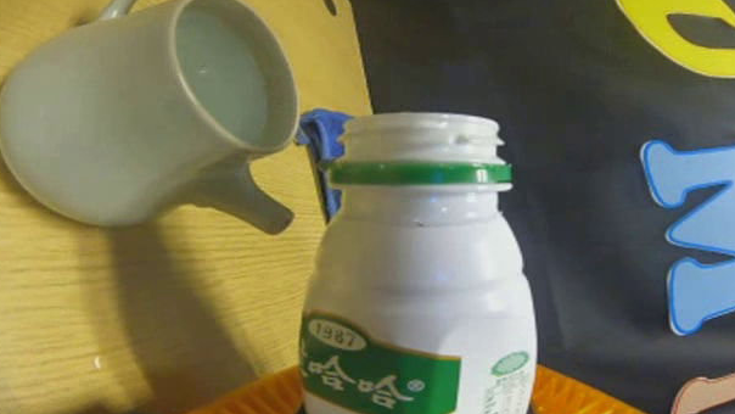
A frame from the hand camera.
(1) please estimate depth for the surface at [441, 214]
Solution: around 7.6 cm
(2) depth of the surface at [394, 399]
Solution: around 7.1 cm
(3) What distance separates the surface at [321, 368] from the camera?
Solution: around 8.1 cm
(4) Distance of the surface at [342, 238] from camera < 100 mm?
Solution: yes
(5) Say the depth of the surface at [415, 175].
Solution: around 7.4 cm
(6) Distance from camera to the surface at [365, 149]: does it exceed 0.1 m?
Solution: no
